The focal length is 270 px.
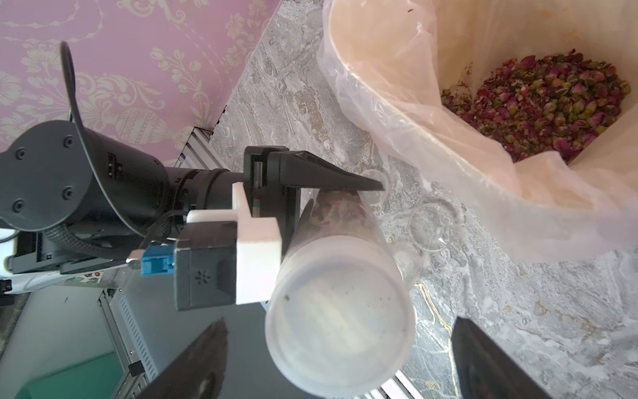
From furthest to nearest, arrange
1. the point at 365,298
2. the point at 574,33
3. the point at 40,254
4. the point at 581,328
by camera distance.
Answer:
the point at 581,328 > the point at 574,33 > the point at 40,254 > the point at 365,298

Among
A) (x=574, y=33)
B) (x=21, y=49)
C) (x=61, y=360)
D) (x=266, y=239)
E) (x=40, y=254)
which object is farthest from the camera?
(x=61, y=360)

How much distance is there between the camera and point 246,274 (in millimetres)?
129

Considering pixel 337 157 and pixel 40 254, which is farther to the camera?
pixel 337 157

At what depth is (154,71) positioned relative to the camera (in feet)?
1.828

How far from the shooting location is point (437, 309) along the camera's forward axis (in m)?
0.380

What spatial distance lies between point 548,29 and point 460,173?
0.919ft

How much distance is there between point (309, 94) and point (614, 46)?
1.359 ft

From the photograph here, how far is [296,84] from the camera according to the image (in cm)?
53.1

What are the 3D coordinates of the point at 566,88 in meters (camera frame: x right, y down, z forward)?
(0.271, -0.113, 0.272)

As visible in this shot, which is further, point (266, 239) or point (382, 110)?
point (382, 110)

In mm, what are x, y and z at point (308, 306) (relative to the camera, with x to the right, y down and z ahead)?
(-3, 35, 99)

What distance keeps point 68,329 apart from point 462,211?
1.171 m

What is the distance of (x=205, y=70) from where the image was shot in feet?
2.030

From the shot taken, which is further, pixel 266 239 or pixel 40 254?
pixel 40 254

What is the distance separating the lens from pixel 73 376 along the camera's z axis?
0.989m

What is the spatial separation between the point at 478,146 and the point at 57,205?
21.7 cm

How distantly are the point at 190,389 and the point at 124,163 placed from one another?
136 mm

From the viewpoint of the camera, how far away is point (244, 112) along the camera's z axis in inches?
23.72

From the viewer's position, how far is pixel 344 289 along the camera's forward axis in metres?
0.098

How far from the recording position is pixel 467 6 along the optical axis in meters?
0.273

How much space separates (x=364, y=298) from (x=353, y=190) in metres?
0.116

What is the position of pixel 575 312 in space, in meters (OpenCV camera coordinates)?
(0.297, 0.121, 0.301)
